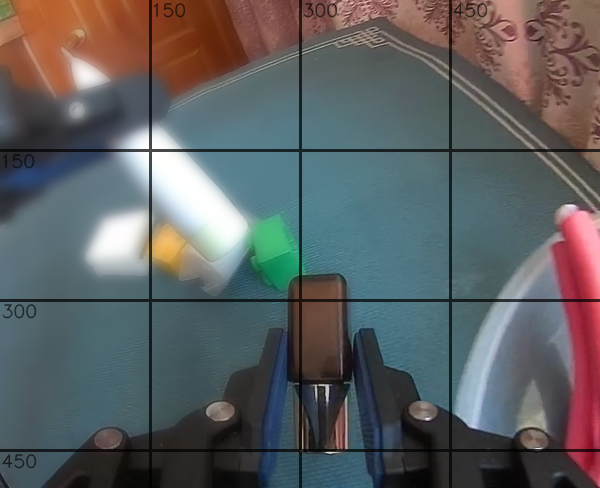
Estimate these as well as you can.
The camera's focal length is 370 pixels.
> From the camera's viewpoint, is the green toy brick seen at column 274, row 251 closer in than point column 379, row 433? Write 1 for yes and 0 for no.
0
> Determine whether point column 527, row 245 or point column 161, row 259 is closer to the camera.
Point column 527, row 245
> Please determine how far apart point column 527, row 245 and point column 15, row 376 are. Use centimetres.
42.3 centimetres
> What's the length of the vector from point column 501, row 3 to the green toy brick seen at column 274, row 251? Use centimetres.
27.5 centimetres
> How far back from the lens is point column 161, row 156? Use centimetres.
12.1 centimetres
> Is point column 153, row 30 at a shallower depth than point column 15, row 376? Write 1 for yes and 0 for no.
0
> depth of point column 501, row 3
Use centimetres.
22.8 centimetres
